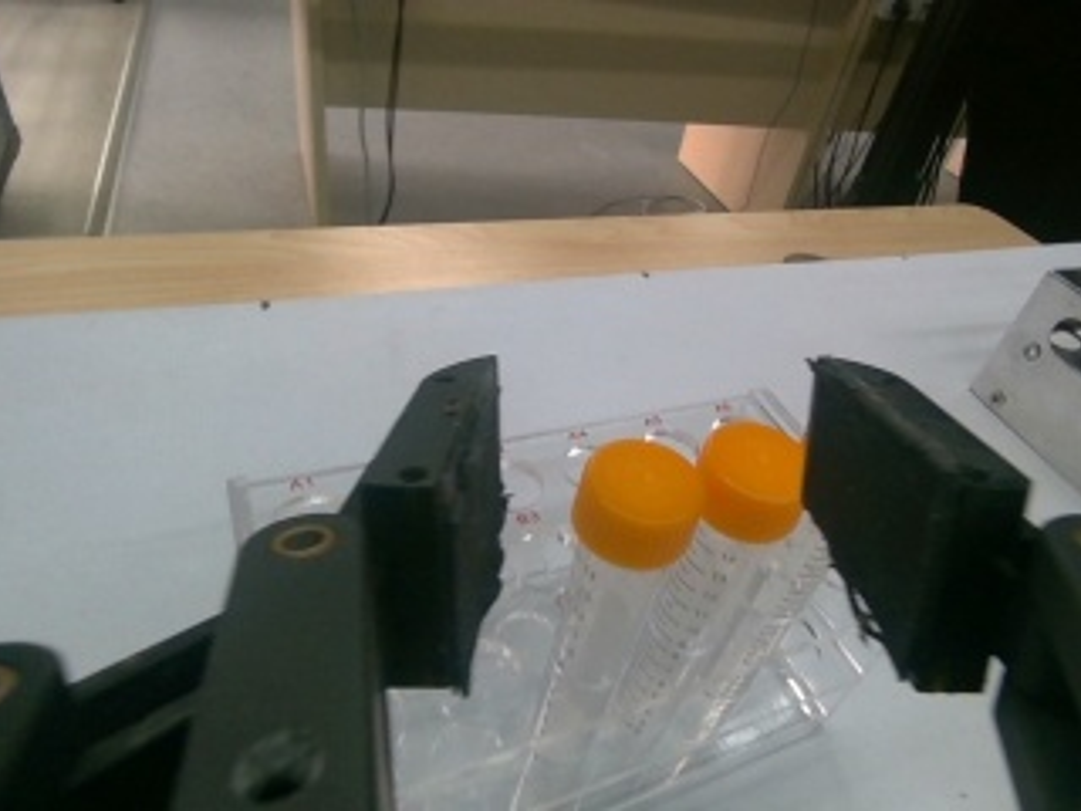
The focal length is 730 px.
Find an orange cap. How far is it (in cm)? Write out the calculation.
Position in the image: (636, 495)
Edges: (620, 566), (654, 445)
Span in the image = √((654 - 620)² + (566 - 445)²) = 126 px
Physical span ≈ 2.1 cm
Distance from the camera = focal length · physical span / span in the image = 730 · 2.1 / 126 = 12.2 cm
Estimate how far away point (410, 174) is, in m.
1.974
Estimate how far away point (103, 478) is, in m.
0.247
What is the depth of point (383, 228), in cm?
44.1
